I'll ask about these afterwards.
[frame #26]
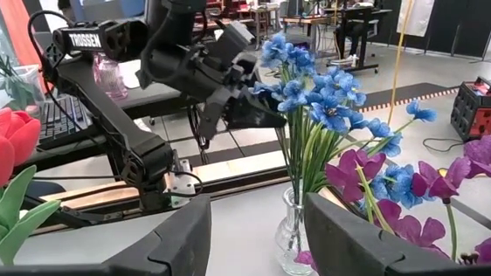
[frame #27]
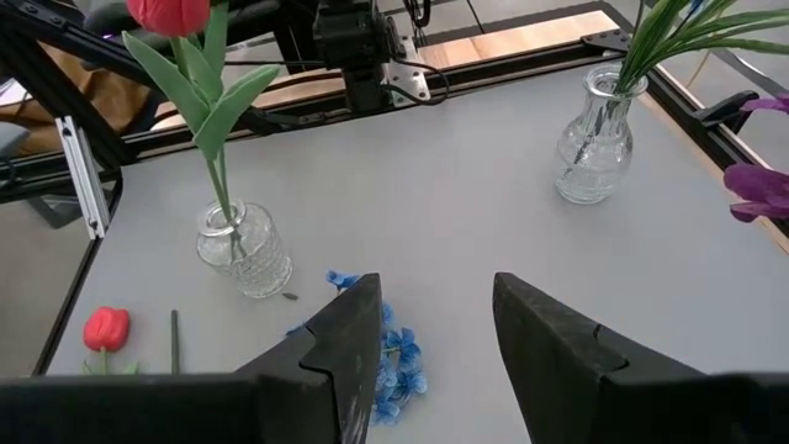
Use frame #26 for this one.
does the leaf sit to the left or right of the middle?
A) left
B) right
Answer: A
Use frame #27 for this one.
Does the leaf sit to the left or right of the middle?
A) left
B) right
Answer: A
